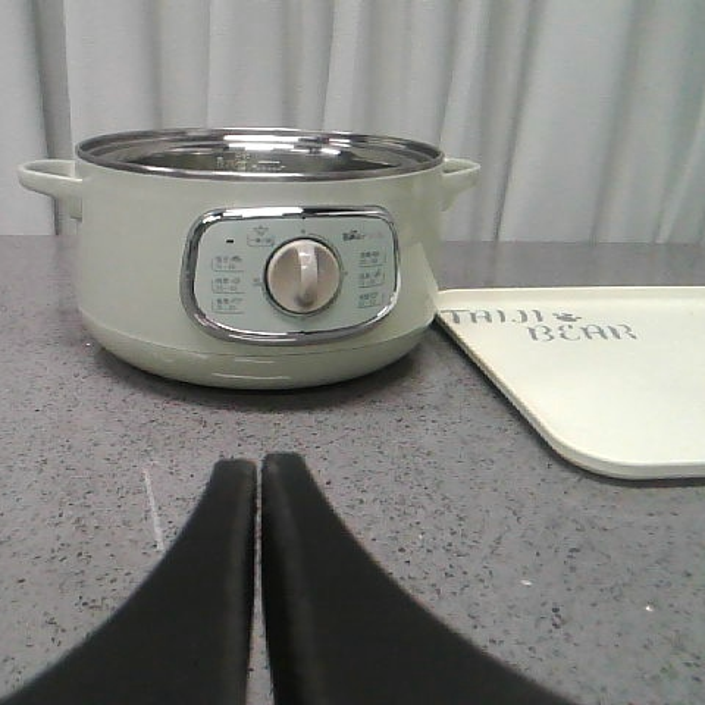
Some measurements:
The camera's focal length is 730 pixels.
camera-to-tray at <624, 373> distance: 465 mm
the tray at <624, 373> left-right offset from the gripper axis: right by 240 mm
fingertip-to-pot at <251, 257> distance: 264 mm
